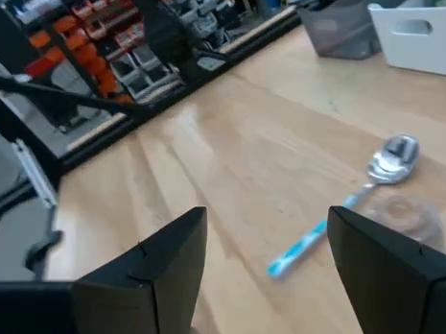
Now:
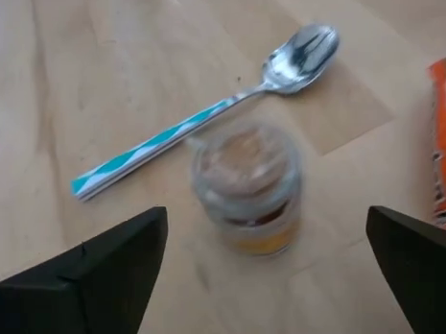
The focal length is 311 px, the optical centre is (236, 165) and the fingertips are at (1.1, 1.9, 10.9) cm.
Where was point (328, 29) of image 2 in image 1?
[407, 136]
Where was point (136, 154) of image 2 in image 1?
[306, 240]
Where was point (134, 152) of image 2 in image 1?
[303, 240]
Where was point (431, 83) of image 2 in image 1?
out of view
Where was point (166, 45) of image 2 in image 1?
[290, 171]
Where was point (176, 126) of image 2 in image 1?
[323, 220]
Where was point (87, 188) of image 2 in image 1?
[282, 268]
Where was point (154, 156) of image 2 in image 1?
[317, 241]
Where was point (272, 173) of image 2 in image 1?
[424, 217]
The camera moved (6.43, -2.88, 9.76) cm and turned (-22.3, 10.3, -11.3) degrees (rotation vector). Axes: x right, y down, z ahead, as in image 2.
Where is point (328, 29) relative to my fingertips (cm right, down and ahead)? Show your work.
Same point in image 1: (407, 136)
Lens distortion: small
With the camera's turn undone = (407, 136) rotated by (22.3, -10.3, 11.3) degrees = (366, 42)
Parallax in x = 366 - 328 = 38 px
Pixels from centre = 366 - 236 = 130 px
Depth = (focal length * move right - pixels from centre * move ahead) / parallax = (311 * 6.43 - 130 * 9.76) / 38 = (1999.73 - 1268.8) / 38 = 730.93 / 38 = 19.2 cm
Right of the camera = (x - centre x) * depth / focal length = (328 - 236) * 19.2 / 311 = 5.7 cm
Down from the camera = (y - centre y) * depth / focal length = (29 - 165) * 19.2 / 311 = -8.4 cm
Offset = (right, down, depth) - fingertips = (5.7, -8.4, 19.2) - (1.1, 1.9, 10.9) = (4.6, -10.3, 8.3) cm
If I closed now, would that point be between the fingertips? no
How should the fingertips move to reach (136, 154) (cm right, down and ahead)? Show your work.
Same point in image 1: (306, 240)
Lens distortion: small
With the camera's turn undone = (306, 240) rotated by (22.3, -10.3, 11.3) degrees = (244, 124)
Parallax in x = 244 - 136 = 108 px
Pixels from centre = 244 - 236 = 8 px
Depth = (focal length * move right - pixels from centre * move ahead) / parallax = (311 * 6.43 - 8 * 9.76) / 108 = (1999.73 - 78.08) / 108 = 1921.65 / 108 = 17.8 cm
Right of the camera = (x - centre x) * depth / focal length = (136 - 236) * 17.8 / 311 = -5.7 cm
Down from the camera = (y - centre y) * depth / focal length = (154 - 165) * 17.8 / 311 = -0.6 cm
Offset = (right, down, depth) - fingertips = (-5.7, -0.6, 17.8) - (1.1, 1.9, 10.9) = (-6.8, -2.5, 6.9) cm
If I closed now, would that point be between the fingertips? no
